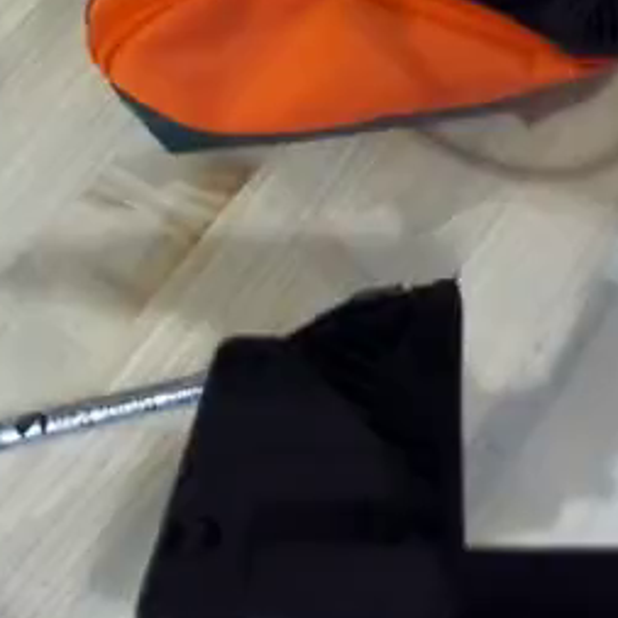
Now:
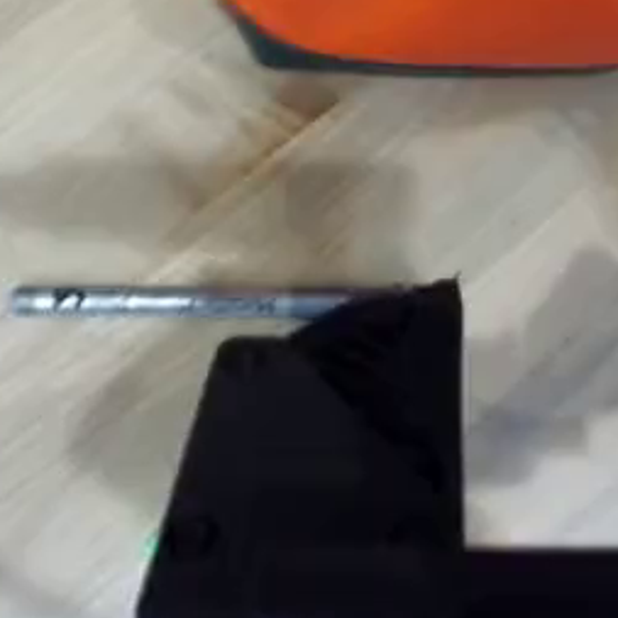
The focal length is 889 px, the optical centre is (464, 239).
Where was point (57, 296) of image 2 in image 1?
[21, 428]
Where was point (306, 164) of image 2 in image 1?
[236, 240]
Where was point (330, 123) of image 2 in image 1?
[251, 193]
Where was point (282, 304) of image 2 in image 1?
hidden
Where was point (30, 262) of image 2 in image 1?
out of view
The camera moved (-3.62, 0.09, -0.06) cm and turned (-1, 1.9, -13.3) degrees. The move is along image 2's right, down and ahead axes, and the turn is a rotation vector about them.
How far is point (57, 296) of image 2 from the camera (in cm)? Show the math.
Match in image 1: (21, 428)
Lens distortion: small
With the camera's turn undone = (21, 428) rotated by (1, -1.9, 13.3) degrees = (-46, 303)
Shift in x = -46 − 57 = -103 px
Pixels from centre = -46 − 464 = -510 px
Depth = (focal length × move right − pixels from centre × move ahead) / shift = (889 × (-3.62) − (-510) × (-0.06)) / (-103) = (-3218.18 − 30.6) / (-103) = -3248.78 / (-103) = 31.5 cm
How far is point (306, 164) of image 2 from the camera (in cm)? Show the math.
Match in image 1: (236, 240)
Lens distortion: small
With the camera's turn undone = (236, 240) rotated by (1, -1.9, 13.3) degrees = (212, 168)
Shift in x = 212 − 306 = -94 px
Pixels from centre = 212 − 464 = -252 px
Depth = (focal length × move right − pixels from centre × move ahead) / shift = (889 × (-3.62) − (-252) × (-0.06)) / (-94) = (-3218.18 − 15.12) / (-94) = -3233.3 / (-94) = 34.4 cm
